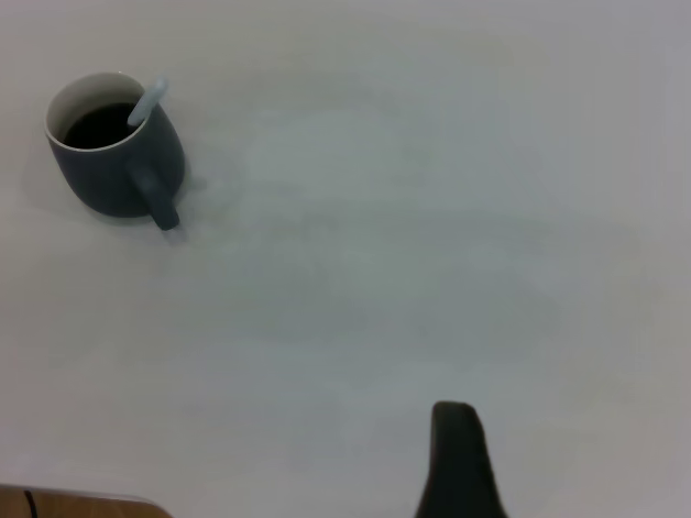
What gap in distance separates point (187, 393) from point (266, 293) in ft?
0.315

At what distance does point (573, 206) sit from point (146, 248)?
0.353 metres

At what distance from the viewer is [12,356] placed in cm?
49.7

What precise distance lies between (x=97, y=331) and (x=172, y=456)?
0.116 meters

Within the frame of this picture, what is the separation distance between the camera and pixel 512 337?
0.504 metres

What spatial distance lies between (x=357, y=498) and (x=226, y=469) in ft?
0.298

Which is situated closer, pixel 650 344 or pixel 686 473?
pixel 686 473

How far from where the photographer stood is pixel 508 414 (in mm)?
475

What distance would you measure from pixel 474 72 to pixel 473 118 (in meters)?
0.057

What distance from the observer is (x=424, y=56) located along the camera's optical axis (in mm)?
648

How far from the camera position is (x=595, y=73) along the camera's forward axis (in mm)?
636

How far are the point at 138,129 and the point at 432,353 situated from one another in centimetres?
28.5

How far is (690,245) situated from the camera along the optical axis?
543 mm

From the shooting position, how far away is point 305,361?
0.494 m

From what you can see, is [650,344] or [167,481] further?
[650,344]

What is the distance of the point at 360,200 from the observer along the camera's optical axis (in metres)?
0.566

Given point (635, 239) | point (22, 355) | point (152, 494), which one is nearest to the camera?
point (152, 494)

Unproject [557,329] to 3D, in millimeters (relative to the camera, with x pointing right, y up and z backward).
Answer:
(159, -53, -507)

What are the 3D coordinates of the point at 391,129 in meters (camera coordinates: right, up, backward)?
(0.041, 0.117, -0.604)

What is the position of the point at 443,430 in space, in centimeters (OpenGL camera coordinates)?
(1.6, -2.9, -11.2)

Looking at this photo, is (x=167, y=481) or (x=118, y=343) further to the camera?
(x=118, y=343)

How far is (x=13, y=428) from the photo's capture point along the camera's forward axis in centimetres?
47.0

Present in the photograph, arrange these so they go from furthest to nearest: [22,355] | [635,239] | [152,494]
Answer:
[635,239], [22,355], [152,494]
